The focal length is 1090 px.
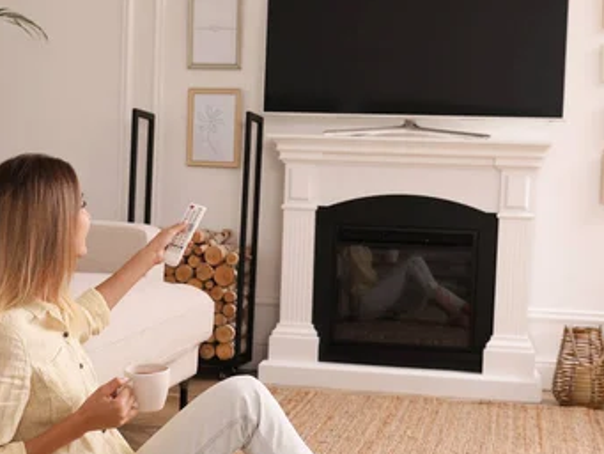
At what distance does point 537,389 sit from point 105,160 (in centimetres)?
215

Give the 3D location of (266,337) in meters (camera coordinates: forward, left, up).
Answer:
(4.89, 0.16, -0.50)

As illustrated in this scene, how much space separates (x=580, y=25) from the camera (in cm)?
462

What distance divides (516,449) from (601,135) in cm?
169

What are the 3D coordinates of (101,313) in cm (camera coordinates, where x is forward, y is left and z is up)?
(222, 41, -18)

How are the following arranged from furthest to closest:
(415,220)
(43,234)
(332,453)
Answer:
(415,220)
(332,453)
(43,234)

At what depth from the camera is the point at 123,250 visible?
3.70 m

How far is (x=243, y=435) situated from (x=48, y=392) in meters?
0.42

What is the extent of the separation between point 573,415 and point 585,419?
60 mm

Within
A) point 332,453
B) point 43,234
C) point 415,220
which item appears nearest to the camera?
point 43,234

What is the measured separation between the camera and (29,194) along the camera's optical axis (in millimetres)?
1898

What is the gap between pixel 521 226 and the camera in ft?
14.7

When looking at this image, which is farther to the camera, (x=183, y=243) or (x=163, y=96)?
(x=163, y=96)

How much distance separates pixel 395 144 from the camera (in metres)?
4.49

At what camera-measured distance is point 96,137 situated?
4.98 metres

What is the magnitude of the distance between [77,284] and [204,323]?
60cm

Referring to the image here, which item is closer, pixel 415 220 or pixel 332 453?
pixel 332 453

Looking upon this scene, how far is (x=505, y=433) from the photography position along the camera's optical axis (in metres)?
3.68

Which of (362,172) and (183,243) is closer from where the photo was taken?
(183,243)

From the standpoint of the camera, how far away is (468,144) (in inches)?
174

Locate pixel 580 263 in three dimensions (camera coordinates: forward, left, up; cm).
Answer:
(465, -117, -15)

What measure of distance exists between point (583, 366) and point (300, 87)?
1671 millimetres

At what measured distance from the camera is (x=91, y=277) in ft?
11.0
